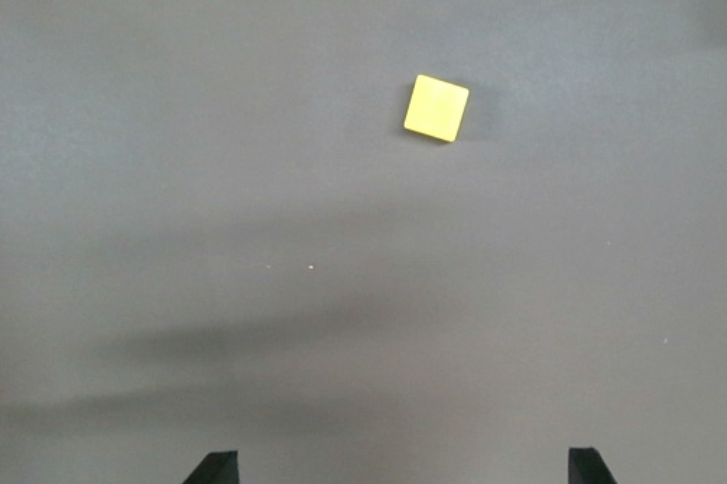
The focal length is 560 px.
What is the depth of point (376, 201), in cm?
57.8
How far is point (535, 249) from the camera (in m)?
0.589
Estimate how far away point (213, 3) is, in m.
0.535
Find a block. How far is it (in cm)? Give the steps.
Location: (435, 107)
Edges: (427, 138), (443, 80)
Span in the image = sqrt((443 - 427)^2 + (138 - 80)^2) = 60 px
Physical span: about 5.4 cm
Distance from the camera = focal length * physical span / span in the image = 560 * 5.4 / 60 = 50.4 cm
